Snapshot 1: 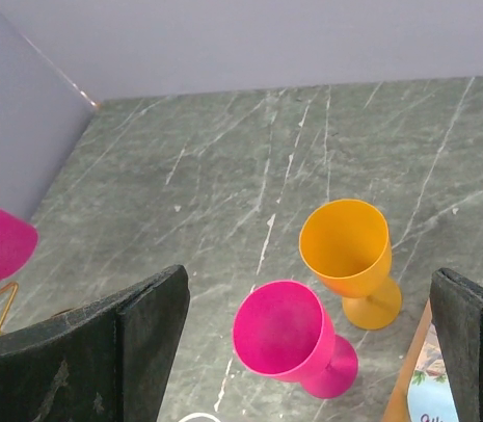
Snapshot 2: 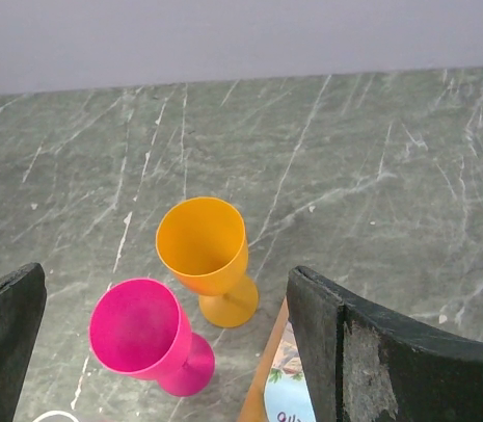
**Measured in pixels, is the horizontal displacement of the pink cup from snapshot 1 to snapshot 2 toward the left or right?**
left

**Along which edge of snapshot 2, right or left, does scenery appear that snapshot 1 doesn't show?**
right

